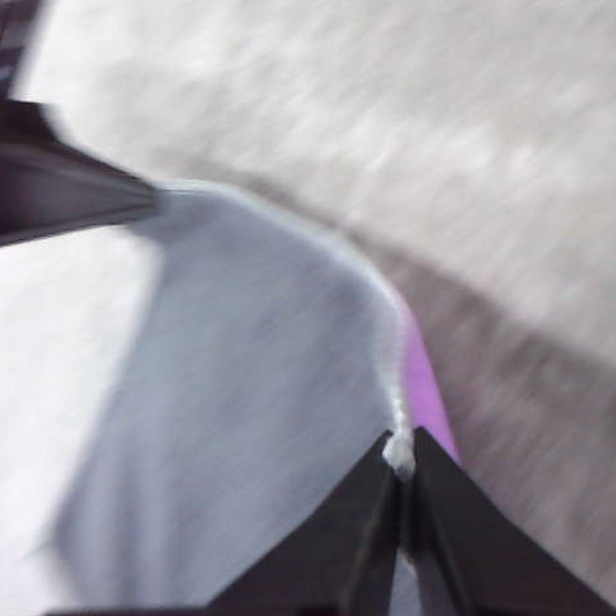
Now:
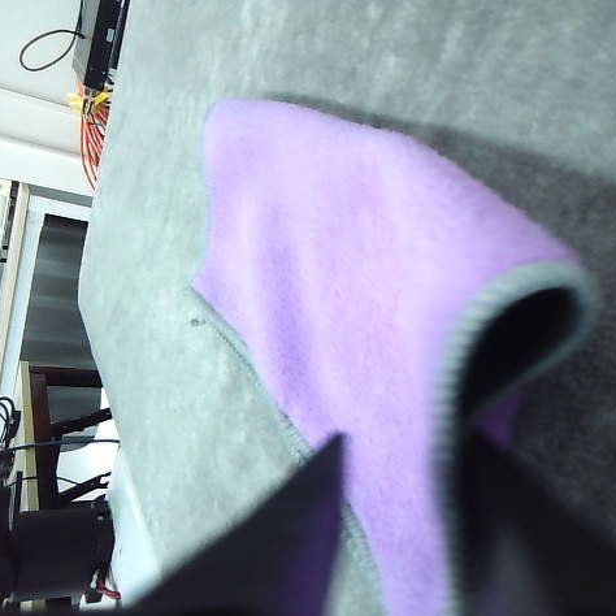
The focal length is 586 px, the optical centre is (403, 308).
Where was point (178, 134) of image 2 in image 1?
[55, 318]
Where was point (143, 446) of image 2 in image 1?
out of view
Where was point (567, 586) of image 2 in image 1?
on the gripper
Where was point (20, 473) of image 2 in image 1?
out of view
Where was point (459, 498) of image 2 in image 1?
on the gripper
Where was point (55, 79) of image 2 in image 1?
out of view
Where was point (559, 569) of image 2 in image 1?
on the gripper
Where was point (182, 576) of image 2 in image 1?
on the gripper
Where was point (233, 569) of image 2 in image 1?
on the gripper
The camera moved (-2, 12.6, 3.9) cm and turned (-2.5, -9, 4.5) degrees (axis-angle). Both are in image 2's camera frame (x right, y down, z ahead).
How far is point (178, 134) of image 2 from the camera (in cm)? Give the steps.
Same point in image 1: (55, 318)
Lens distortion: small
Without the rotation = (55, 318) rotated by (2.5, 9, -4.5) degrees = (171, 314)
Parallax in y = 314 - 134 = 180 px
Pixels from centre = 314 - 308 = 6 px
Depth = (focal length * move down - pixels from centre * move ahead) / parallax = (586 * 12.6 - 6 * 3.9) / 180 = (7383.6 - 23.4) / 180 = 7360.2 / 180 = 40.9 cm
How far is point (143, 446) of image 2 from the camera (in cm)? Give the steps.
Same point in image 1: out of view, so can't triangulate
Estimated depth: about 39.0 cm
